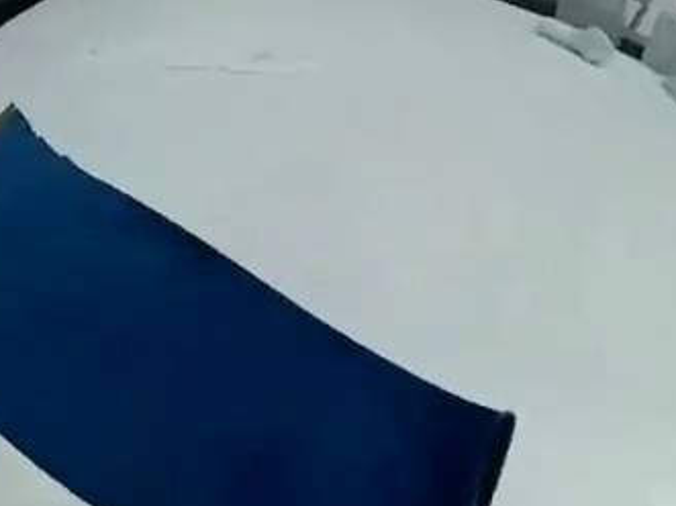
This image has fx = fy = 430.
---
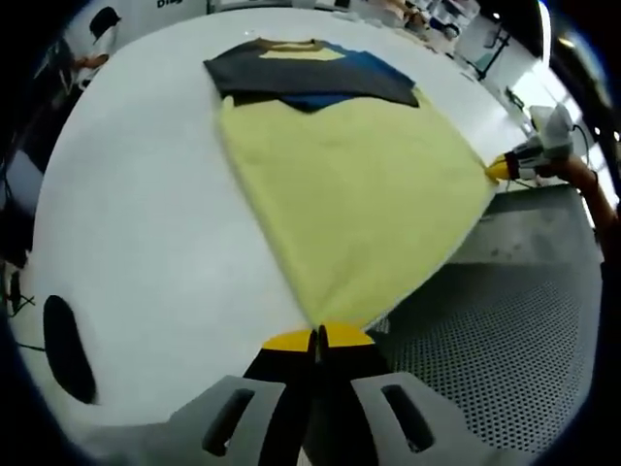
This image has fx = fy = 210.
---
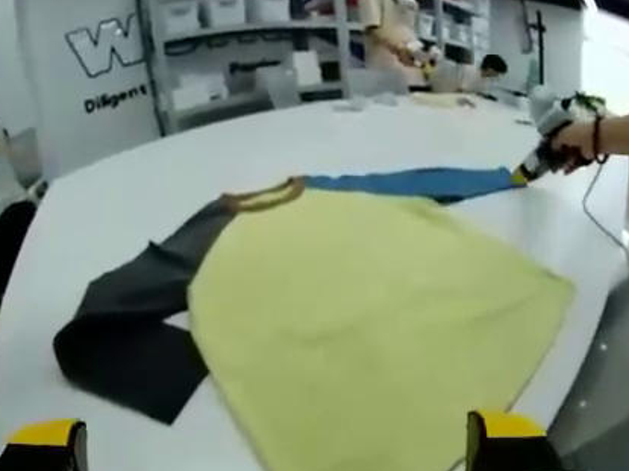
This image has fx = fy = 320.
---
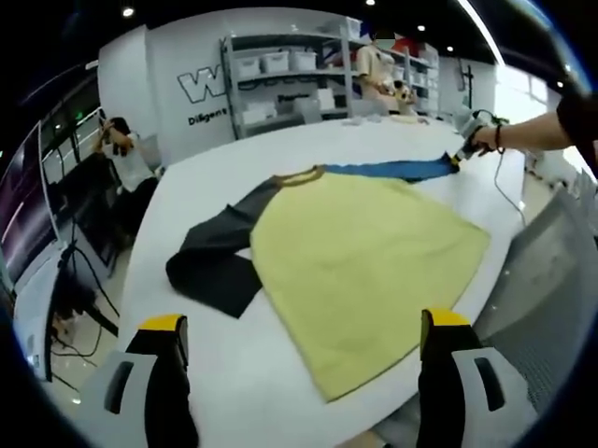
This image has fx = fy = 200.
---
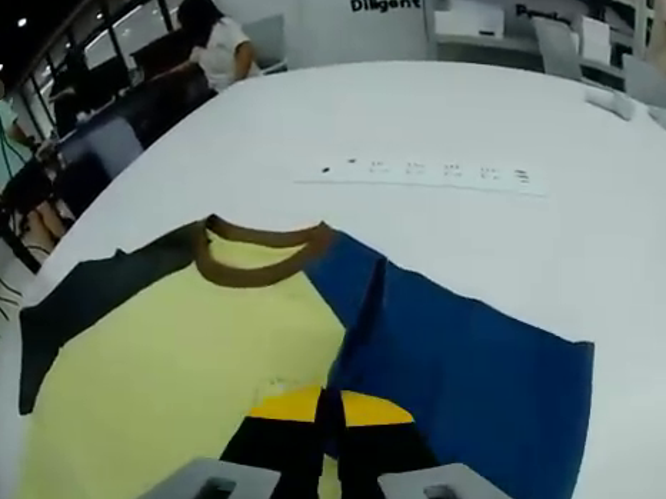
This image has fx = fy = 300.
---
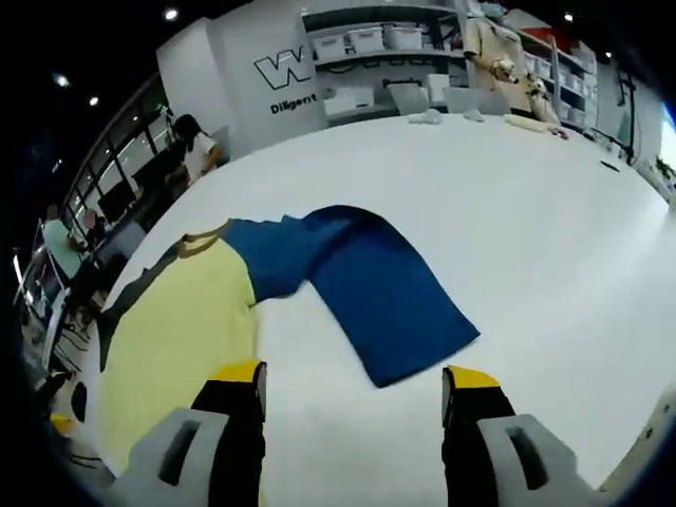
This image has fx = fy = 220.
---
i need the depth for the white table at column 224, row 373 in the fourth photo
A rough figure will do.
0.15 m
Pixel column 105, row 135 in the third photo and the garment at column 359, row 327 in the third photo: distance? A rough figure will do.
2.65 m
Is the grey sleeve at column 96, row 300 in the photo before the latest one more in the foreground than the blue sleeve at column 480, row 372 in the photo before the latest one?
no
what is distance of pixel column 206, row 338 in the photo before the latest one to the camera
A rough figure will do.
0.21 m
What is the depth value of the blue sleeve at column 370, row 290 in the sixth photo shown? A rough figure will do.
0.20 m
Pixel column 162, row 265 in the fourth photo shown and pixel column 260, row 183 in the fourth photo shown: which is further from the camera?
pixel column 260, row 183 in the fourth photo shown
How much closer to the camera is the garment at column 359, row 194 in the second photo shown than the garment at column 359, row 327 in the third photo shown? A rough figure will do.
0.10 m
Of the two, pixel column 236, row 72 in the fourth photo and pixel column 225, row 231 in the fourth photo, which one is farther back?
pixel column 236, row 72 in the fourth photo
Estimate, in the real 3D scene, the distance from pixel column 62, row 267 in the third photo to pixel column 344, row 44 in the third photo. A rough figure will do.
2.68 m
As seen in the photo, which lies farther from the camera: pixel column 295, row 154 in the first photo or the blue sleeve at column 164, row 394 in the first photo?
pixel column 295, row 154 in the first photo
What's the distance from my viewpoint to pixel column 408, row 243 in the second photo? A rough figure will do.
0.16 m
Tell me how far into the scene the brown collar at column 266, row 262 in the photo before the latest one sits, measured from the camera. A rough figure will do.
0.25 m
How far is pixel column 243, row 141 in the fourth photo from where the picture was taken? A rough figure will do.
0.96 m
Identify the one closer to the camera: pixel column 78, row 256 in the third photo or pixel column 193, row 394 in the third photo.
pixel column 193, row 394 in the third photo
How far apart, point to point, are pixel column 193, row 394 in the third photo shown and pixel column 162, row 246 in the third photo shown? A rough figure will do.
0.23 m
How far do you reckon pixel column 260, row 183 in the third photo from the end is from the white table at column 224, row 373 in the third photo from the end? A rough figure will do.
0.43 m
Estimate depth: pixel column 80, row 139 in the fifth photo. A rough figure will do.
1.58 m
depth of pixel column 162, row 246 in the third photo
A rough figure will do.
0.38 m
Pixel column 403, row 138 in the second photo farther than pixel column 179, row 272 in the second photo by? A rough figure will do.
0.10 m
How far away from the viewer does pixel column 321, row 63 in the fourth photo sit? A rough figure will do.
2.37 m
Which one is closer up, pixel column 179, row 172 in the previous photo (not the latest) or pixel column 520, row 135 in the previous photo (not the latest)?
pixel column 520, row 135 in the previous photo (not the latest)
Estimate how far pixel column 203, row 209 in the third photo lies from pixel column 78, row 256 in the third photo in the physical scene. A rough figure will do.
0.21 m
